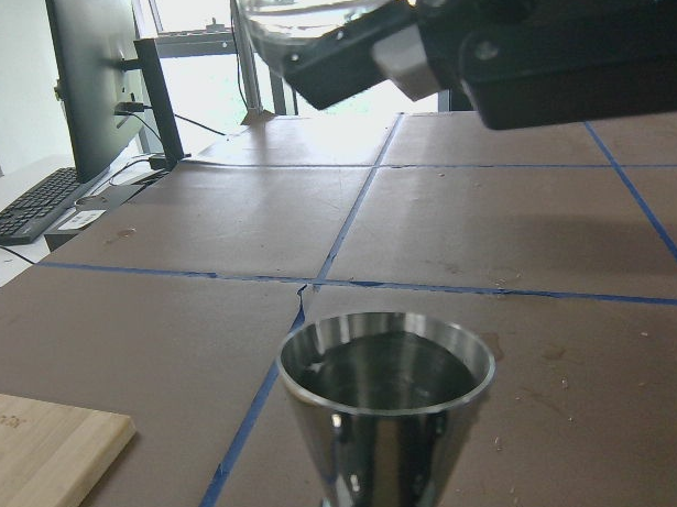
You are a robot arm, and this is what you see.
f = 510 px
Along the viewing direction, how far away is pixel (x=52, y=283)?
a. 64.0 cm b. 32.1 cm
a.
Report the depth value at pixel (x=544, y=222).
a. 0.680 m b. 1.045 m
a.
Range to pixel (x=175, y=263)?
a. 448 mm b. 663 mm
b.
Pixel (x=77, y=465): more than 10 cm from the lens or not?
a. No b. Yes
b.
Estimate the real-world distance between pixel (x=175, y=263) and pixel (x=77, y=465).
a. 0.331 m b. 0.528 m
a.
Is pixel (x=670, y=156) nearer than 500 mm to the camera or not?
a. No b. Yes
a.
